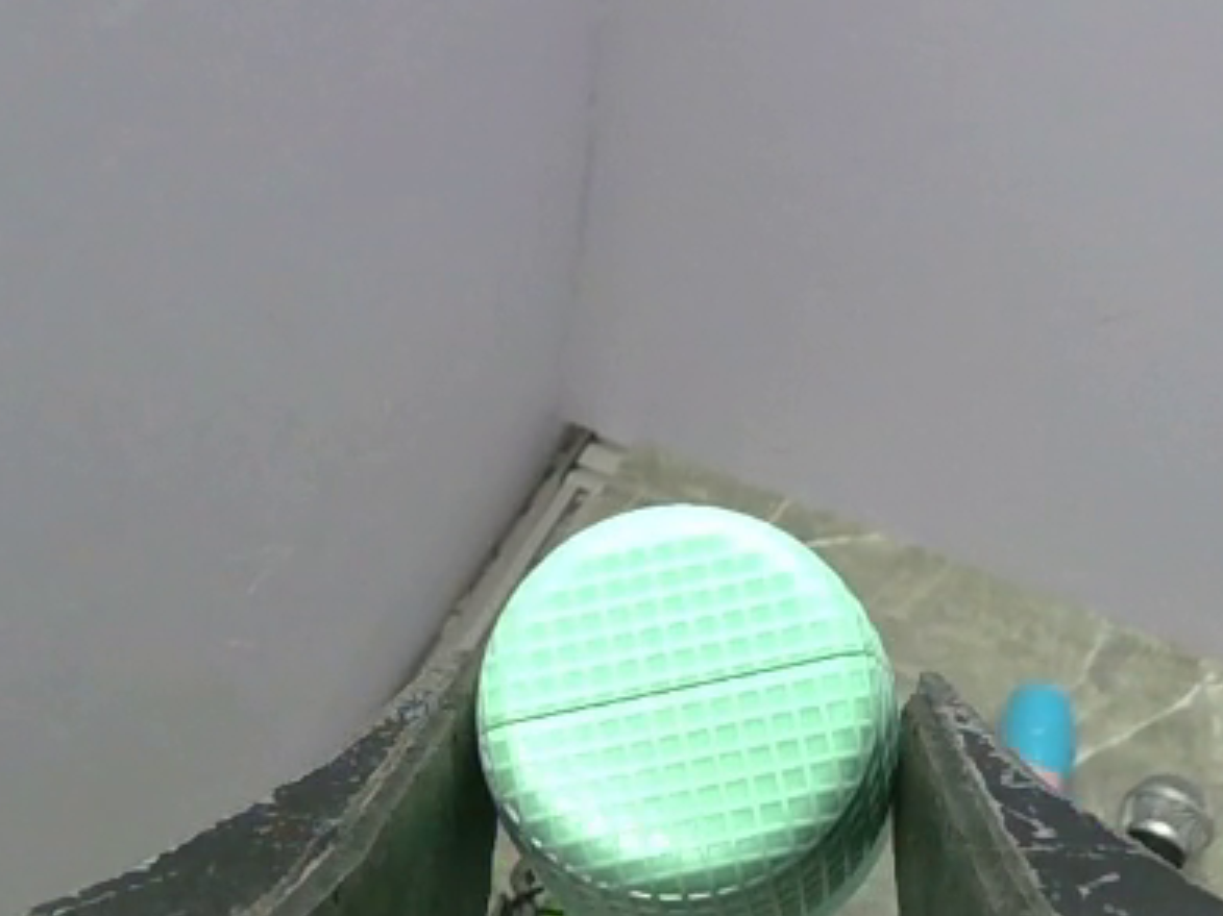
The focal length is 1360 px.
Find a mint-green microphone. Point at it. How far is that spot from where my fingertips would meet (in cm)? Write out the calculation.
Where the fingertips would meet: pixel (710, 689), depth ~ 14.9 cm
Mint-green microphone: pixel (683, 692), depth ~ 12.9 cm
Ahead = object depth - fingertip depth = 12.9 - 14.9 = -2.0 cm
Right of the fingertips ~ -0.2 cm
Down from the fingertips ~ -0.2 cm
Straight-line distance = sqrt(ahead**2 + right**2 + down**2) = sqrt((-2.0)**2 + (-0.2)**2 + (-0.2)**2) = 2.0 cm
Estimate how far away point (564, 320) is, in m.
0.874
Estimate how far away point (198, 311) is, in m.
0.469
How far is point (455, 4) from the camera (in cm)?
57.2
